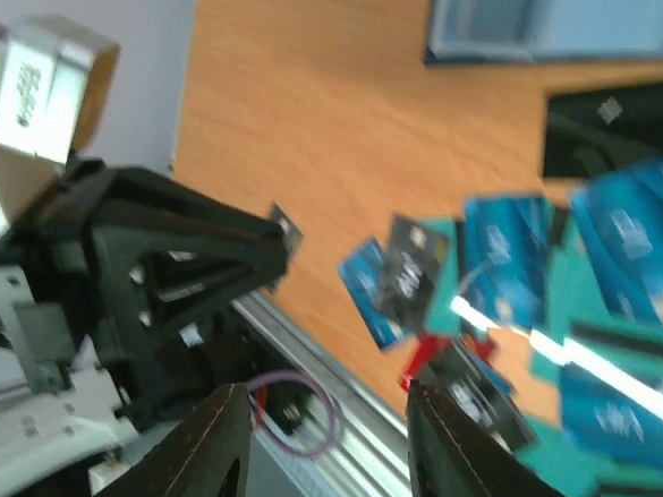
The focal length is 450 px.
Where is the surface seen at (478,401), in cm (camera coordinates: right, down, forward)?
(10.5, 10.9, 31.7)

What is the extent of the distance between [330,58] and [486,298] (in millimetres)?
235

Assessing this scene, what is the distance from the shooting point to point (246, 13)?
44.7cm

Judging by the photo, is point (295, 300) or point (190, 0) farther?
point (190, 0)

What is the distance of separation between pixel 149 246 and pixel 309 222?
0.25 m

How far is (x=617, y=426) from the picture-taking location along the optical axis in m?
0.26

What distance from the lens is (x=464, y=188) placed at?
1.010 feet

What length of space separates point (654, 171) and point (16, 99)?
0.932 ft

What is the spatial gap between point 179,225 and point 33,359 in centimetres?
7.0

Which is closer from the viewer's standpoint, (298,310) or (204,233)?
(204,233)

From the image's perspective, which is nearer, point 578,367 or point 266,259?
point 266,259

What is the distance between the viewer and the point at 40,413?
13.94 inches

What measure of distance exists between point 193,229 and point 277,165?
27.1cm

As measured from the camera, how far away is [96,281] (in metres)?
0.17

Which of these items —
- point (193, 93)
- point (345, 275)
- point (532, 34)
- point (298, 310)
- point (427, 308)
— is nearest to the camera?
point (532, 34)

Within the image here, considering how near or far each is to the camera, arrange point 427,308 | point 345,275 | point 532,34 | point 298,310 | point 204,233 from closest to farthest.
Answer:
point 204,233, point 532,34, point 427,308, point 345,275, point 298,310

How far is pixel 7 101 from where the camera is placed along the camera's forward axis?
0.14 m

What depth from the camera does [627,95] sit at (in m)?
0.24

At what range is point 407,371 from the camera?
35.9 cm

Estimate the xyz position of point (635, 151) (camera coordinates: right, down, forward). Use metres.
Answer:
(0.162, -0.052, 0.237)

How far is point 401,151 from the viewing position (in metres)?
0.34

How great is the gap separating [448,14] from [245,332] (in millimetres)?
363

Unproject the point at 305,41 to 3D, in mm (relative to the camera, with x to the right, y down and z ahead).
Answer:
(-23, -185, 396)
